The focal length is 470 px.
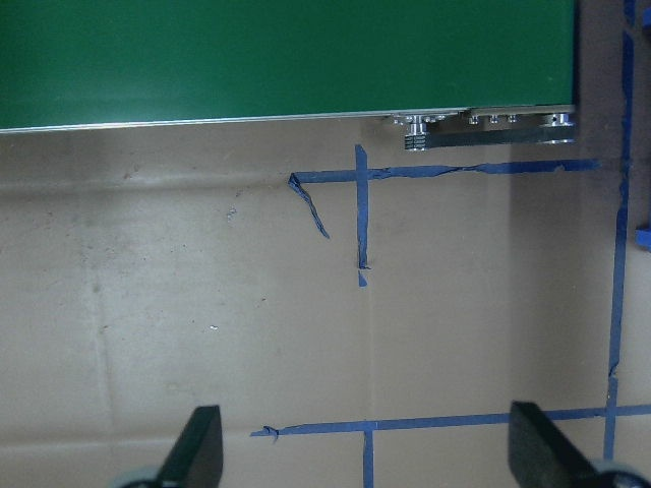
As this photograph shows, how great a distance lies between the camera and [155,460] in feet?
1.511

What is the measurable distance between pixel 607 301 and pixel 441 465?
226mm

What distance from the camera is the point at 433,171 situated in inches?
16.77

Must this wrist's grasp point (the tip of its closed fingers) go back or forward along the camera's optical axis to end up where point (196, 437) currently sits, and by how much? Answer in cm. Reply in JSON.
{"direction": "back", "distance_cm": 3.6}

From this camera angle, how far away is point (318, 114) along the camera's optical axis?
1.134ft

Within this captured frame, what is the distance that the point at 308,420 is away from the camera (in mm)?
459

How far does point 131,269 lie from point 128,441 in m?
0.170

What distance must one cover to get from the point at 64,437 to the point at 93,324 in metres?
0.119

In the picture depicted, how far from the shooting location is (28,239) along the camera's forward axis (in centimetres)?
42.5

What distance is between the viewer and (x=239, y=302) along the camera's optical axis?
17.30 inches

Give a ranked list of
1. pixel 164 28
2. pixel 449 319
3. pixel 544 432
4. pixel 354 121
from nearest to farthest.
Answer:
pixel 544 432 → pixel 164 28 → pixel 354 121 → pixel 449 319

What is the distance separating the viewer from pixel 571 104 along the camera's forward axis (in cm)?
35.0

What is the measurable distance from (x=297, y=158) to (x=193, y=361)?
0.702 ft

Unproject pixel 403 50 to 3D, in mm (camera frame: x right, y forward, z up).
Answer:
(55, 342, 140)

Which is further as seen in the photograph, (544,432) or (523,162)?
(523,162)

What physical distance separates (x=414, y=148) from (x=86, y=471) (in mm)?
435

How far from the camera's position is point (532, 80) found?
0.348 m

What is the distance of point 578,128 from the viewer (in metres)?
0.424

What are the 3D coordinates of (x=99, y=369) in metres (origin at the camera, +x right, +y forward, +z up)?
(-0.215, 0.446, -0.119)

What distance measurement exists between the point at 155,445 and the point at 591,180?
18.96 inches

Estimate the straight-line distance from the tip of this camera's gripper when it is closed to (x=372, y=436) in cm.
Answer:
33.2

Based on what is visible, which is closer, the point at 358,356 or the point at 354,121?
the point at 354,121

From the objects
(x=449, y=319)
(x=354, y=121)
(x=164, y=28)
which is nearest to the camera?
(x=164, y=28)

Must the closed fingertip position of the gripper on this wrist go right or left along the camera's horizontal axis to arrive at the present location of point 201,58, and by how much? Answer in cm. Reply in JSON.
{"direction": "left", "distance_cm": 10.2}

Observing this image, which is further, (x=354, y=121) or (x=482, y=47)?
(x=354, y=121)

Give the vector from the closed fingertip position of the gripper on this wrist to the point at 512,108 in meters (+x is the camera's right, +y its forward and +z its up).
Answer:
(0.123, 0.186, 0.157)

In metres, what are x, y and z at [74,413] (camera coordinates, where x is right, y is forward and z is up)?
(-0.242, 0.451, -0.162)
